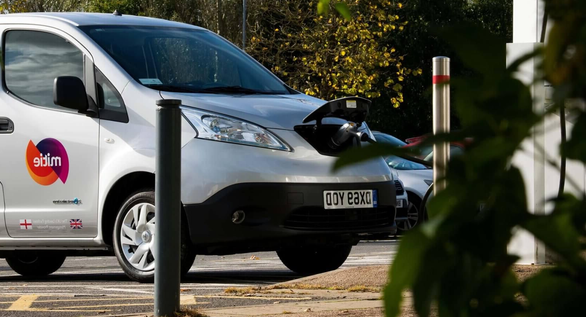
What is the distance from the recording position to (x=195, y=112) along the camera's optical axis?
7.88 m

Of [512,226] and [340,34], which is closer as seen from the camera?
[512,226]

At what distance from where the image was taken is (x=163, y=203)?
6178 millimetres

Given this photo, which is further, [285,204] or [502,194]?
[285,204]

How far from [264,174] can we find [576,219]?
6.87 meters

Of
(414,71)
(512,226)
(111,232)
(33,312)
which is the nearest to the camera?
(512,226)

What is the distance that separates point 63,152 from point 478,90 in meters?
7.65

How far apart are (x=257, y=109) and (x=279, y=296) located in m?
1.43

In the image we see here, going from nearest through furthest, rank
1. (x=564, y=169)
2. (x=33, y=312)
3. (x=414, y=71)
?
1. (x=564, y=169)
2. (x=33, y=312)
3. (x=414, y=71)

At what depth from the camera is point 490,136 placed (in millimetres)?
855

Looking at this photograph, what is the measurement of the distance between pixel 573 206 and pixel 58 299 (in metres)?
7.11

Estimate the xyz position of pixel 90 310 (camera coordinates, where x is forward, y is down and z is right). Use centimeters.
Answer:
(678, 98, -131)

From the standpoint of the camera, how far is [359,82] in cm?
3125

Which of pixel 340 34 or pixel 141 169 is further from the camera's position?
pixel 340 34

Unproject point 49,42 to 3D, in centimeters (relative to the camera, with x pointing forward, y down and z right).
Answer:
(857, -95, -199)

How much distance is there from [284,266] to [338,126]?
3259 mm

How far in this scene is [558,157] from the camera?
93cm

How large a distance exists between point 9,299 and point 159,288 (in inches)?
79.8

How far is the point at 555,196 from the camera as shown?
2.97ft

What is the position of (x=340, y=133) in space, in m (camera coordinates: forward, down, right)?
(8.07, -0.19, 0.36)

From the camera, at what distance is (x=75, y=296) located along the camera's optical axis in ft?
25.7

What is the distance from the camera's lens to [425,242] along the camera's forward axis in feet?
2.65

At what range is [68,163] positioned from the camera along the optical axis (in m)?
8.26
